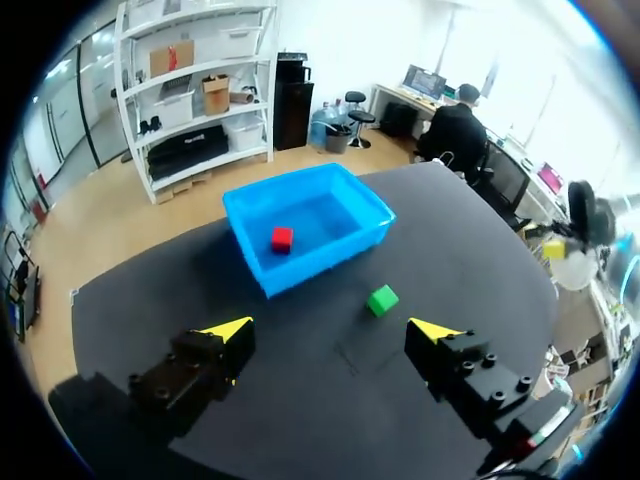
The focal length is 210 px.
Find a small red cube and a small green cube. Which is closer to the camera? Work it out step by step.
Small red cube: pixel (282, 239), depth ≈ 30.3 cm
Small green cube: pixel (380, 298), depth ≈ 27.4 cm
Comparison: 27.4 < 30.3
Answer: small green cube
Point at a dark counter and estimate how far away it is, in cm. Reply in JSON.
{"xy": [470, 260], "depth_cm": 38.7}
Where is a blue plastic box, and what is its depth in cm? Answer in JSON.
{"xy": [320, 266], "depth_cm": 29.8}
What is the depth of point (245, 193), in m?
0.311
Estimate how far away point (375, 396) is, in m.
0.215
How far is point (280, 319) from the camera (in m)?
0.266
